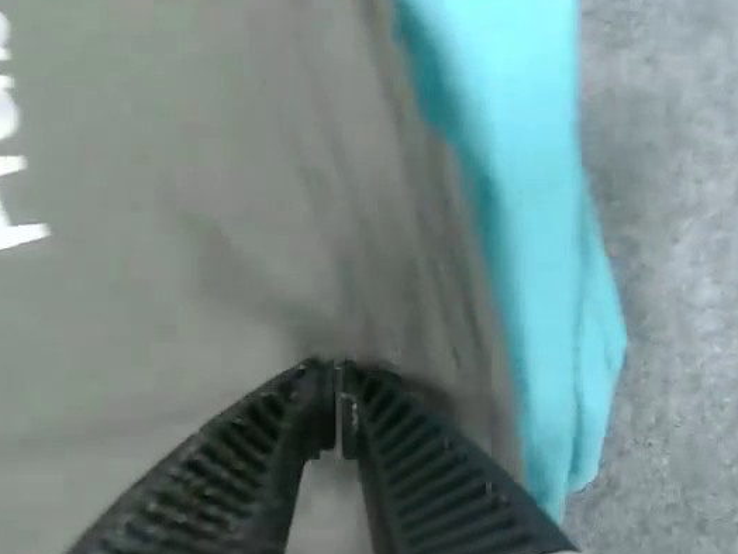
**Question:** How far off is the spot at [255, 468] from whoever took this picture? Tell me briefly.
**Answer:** The depth of the spot at [255, 468] is 10.2 cm.

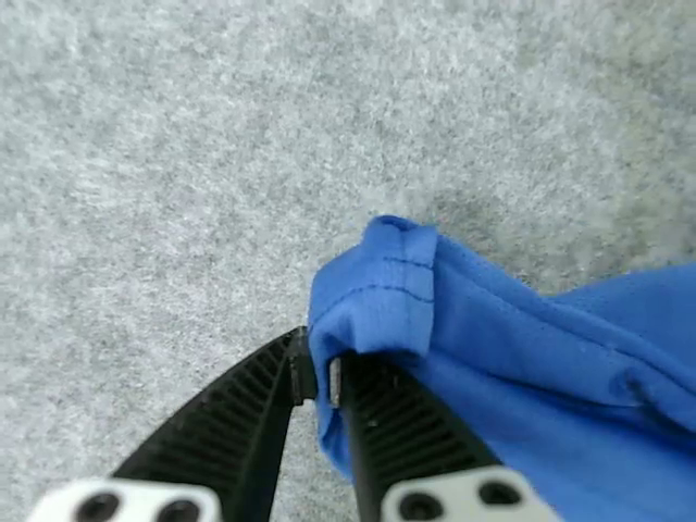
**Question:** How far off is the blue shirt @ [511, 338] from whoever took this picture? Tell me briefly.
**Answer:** The depth of the blue shirt @ [511, 338] is 12.6 cm.

